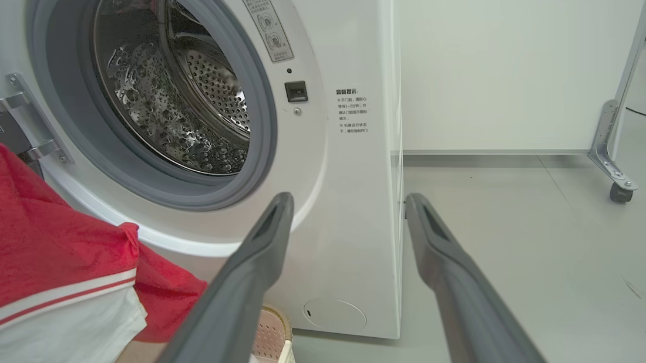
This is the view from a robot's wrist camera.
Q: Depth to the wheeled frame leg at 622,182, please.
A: 0.657 meters or so.
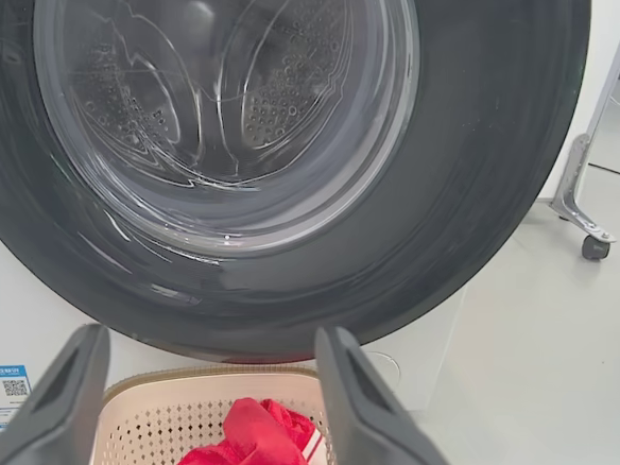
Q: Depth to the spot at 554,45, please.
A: 0.333 meters or so.
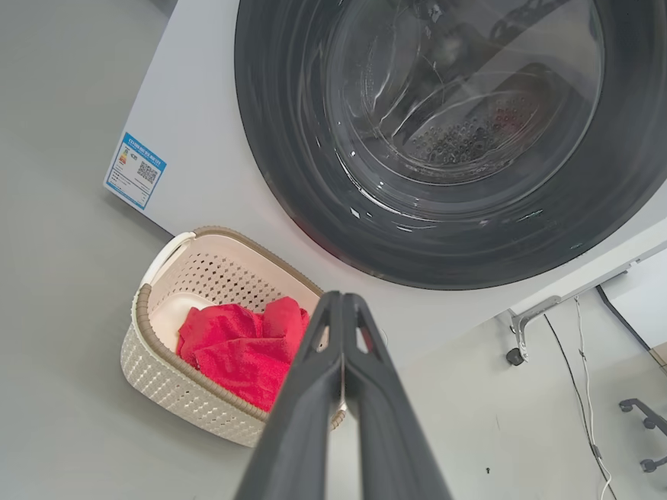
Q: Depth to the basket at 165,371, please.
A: 0.365 meters or so.
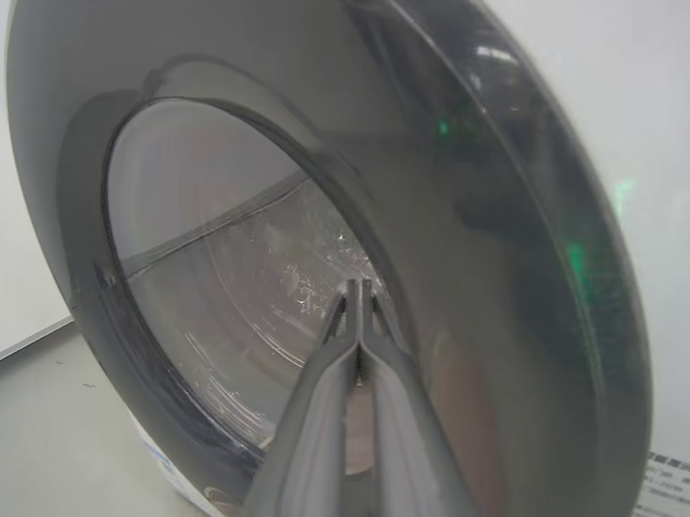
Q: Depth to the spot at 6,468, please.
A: 0.610 meters or so.
